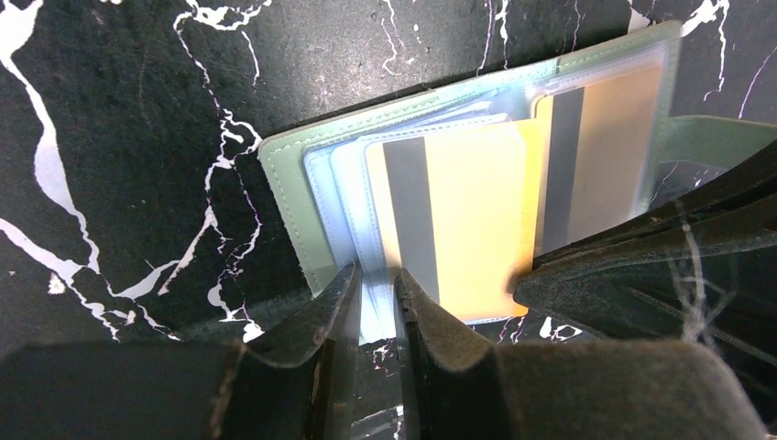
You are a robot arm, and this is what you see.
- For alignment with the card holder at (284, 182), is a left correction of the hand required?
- Yep
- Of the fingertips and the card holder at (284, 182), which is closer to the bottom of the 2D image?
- The fingertips are nearer the bottom of the 2D image than the card holder at (284, 182).
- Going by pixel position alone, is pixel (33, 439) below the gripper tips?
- Yep.
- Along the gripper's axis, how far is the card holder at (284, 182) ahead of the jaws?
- About 0.7 cm along the axis.
